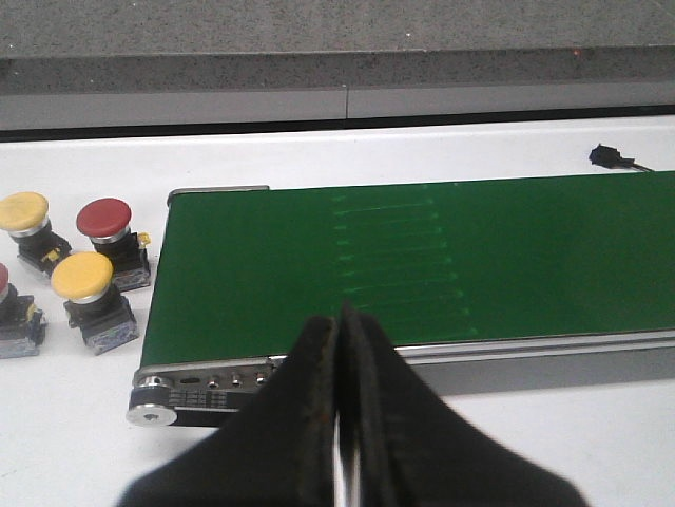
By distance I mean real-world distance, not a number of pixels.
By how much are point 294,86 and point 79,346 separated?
31.6 cm

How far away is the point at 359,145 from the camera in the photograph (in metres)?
0.567

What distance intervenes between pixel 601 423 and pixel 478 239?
0.149 meters

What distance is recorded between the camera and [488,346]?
12.86 inches

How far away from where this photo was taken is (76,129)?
1.843 ft

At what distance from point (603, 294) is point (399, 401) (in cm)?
31.9

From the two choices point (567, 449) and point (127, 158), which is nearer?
point (567, 449)

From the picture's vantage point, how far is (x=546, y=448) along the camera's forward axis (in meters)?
0.346

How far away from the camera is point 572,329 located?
332 millimetres

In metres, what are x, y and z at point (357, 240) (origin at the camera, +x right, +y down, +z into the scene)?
(0.014, 0.007, 0.379)

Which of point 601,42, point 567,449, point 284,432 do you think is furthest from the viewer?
point 601,42

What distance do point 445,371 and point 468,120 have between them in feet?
1.134

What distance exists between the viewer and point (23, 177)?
516mm

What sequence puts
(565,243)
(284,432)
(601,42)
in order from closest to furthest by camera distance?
(284,432)
(565,243)
(601,42)

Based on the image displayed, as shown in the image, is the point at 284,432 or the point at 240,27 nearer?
the point at 284,432

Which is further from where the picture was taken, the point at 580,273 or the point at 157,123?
the point at 157,123

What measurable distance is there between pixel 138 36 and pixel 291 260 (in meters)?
0.312

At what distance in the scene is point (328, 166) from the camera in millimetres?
542

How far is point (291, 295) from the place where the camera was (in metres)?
0.345

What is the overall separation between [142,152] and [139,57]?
0.098m

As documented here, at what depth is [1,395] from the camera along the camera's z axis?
363 mm

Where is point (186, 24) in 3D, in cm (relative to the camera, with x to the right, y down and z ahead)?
(-15.8, -21.3, 54.0)

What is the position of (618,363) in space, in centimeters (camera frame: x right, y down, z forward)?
(19.2, 9.1, 35.7)
